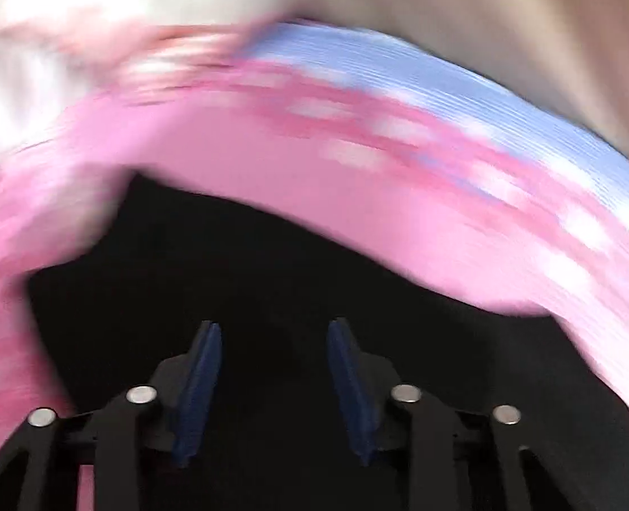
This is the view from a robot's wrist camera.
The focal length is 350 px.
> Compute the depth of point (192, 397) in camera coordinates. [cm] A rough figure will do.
About 8 cm.
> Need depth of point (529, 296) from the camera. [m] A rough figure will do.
It's 0.22 m away.
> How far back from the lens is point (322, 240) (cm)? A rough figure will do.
Close to 26 cm.
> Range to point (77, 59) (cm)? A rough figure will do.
Point (77, 59) sits about 36 cm away.
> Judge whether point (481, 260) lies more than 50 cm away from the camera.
No
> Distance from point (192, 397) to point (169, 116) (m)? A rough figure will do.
Looks like 0.43 m.
